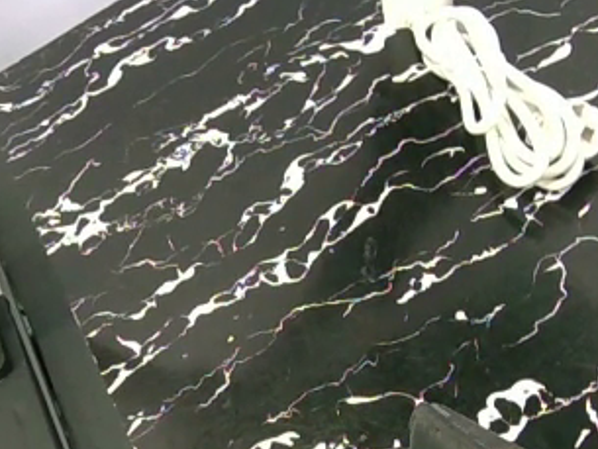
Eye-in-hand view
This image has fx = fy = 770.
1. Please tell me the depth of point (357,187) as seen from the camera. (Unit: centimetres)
51 centimetres
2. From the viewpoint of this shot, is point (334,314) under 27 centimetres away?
no
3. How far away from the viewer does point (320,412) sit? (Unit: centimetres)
42 centimetres
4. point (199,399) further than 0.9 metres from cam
no
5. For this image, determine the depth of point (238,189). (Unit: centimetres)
54 centimetres
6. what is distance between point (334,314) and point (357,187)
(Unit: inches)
4 inches
